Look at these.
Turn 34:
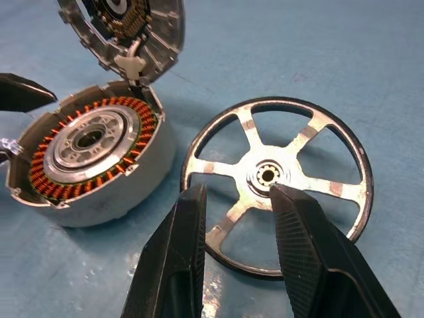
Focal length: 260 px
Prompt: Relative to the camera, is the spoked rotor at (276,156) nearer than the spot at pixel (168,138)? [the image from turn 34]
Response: yes

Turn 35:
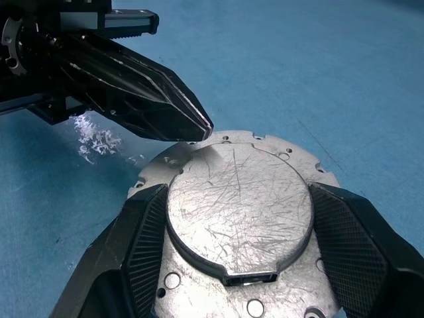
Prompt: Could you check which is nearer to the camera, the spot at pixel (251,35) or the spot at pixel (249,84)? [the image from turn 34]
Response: the spot at pixel (249,84)

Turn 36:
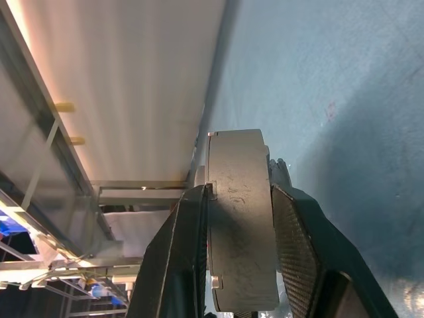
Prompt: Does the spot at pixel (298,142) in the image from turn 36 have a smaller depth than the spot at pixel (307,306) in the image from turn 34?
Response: no

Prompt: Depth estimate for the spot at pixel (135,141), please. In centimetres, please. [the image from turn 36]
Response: 87.4 centimeters

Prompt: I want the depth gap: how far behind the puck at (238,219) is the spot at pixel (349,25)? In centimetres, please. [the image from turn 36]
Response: 7.4 centimeters

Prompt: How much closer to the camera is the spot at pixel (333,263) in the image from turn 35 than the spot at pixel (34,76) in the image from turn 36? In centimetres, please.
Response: 53.3 centimeters

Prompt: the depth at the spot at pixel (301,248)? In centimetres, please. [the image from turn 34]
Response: 7.1 centimeters

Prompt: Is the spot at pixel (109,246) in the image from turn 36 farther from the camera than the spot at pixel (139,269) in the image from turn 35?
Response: yes

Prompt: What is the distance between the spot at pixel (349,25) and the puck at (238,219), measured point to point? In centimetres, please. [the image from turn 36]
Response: 15.4 centimeters

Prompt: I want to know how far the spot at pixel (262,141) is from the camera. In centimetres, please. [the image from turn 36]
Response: 10.8 centimeters

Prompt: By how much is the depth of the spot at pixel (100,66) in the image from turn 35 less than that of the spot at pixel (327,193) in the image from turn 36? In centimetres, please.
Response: 7.9 centimeters

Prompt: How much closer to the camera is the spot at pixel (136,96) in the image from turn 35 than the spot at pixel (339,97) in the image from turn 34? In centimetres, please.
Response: 9.5 centimeters

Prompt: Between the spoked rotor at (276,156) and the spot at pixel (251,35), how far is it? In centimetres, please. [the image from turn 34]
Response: 18.6 centimeters

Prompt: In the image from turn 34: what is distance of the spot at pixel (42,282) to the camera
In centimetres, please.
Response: 14.7 centimeters

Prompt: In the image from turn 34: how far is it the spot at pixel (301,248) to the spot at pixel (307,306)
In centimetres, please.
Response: 1.4 centimeters

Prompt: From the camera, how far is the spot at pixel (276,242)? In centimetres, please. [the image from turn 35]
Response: 8.5 centimeters

